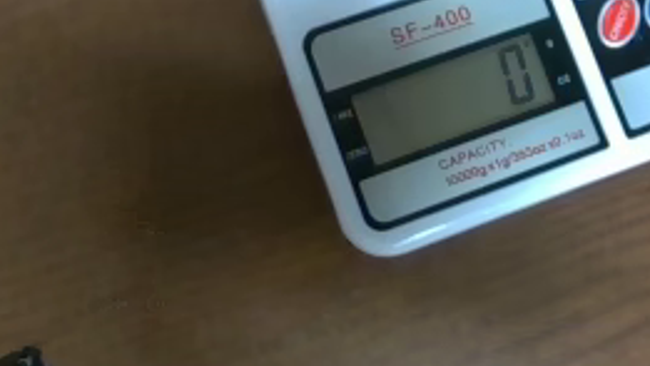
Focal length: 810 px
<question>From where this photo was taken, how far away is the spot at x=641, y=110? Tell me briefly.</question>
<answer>Looks like 211 mm.</answer>
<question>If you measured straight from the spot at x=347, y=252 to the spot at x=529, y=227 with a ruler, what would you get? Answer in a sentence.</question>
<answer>That's roughly 51 mm.</answer>
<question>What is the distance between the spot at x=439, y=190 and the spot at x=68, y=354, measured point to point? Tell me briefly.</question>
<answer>Looks like 105 mm.</answer>
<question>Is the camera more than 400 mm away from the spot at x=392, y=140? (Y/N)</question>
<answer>N.</answer>
